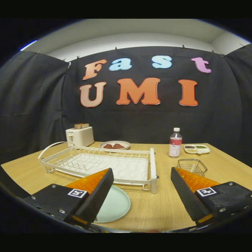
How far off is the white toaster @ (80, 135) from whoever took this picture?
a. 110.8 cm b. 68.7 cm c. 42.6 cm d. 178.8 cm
b. 68.7 cm
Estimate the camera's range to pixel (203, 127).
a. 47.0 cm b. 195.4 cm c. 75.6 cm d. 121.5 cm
c. 75.6 cm
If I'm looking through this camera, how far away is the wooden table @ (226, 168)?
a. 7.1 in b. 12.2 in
b. 12.2 in
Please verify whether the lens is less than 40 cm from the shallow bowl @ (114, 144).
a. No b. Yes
a. No
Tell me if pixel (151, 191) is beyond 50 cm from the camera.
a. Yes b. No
b. No
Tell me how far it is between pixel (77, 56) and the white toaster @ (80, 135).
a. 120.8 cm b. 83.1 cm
a. 120.8 cm
